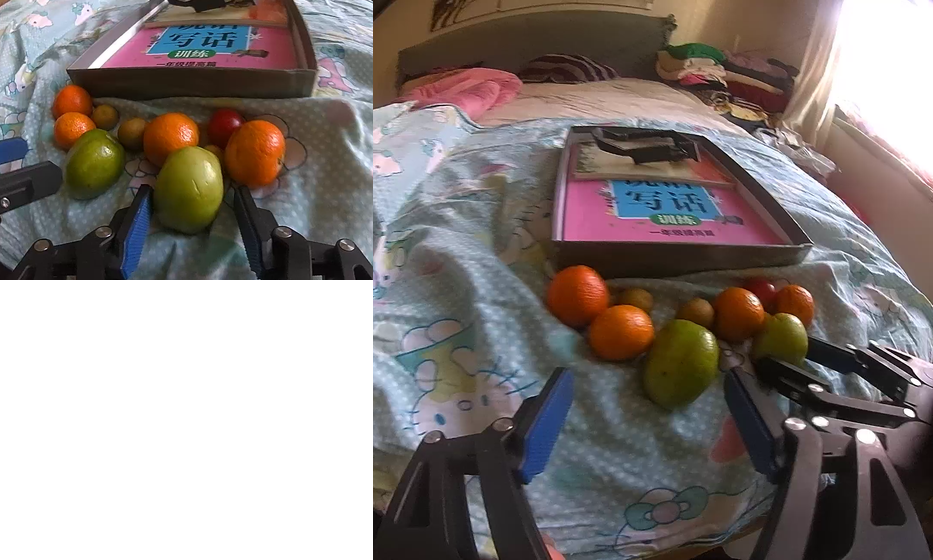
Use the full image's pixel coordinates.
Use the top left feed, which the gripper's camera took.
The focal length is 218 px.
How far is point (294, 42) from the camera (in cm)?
21.2
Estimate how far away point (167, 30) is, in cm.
27.5
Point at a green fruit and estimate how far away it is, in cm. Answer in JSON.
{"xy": [188, 192], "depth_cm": 10.4}
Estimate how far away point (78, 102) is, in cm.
17.5
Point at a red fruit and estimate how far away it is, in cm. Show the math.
Pixel: (225, 122)
Edges: (209, 143), (234, 110)
Span in pixels = sqrt((234 - 209)**2 + (143 - 110)**2) = 41 px
True span ~ 2.9 cm
Depth = focal length * true span / span in pixels = 218 * 2.9 / 41 = 15.4 cm
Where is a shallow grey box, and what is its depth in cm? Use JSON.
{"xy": [193, 85], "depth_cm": 15.8}
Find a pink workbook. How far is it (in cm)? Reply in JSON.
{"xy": [200, 48], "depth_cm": 22.7}
